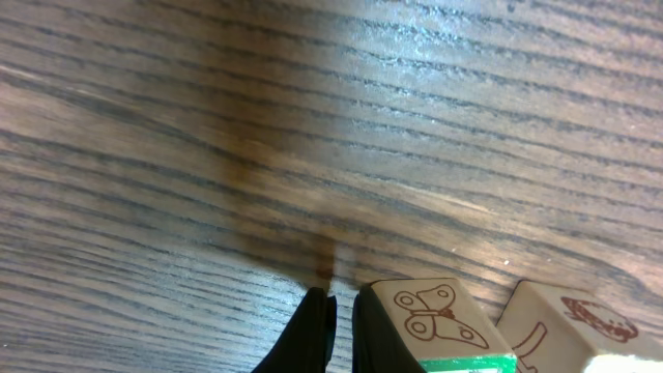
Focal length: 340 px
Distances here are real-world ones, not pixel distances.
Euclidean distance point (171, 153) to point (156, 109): 0.4 inches
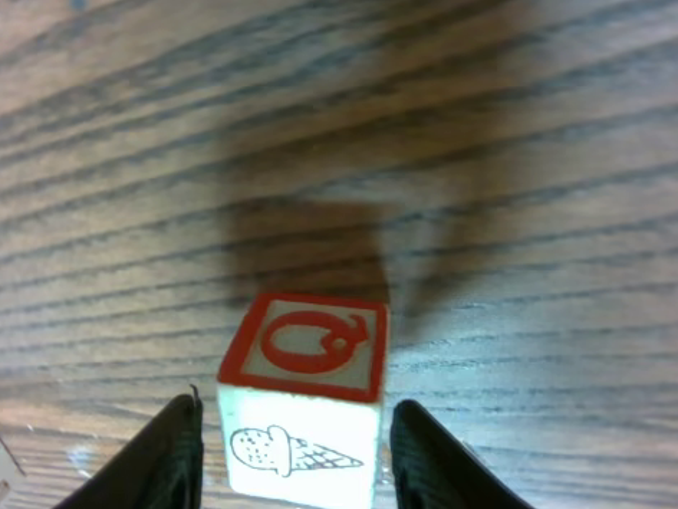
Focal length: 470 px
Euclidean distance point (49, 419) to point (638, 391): 6.4 inches
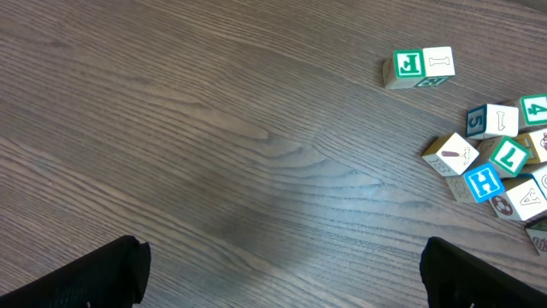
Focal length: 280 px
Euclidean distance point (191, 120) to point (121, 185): 4.0 inches
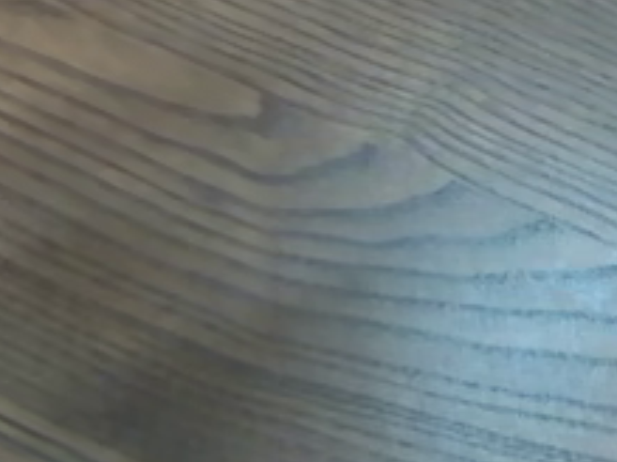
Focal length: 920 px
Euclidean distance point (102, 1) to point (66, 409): 5.3 inches
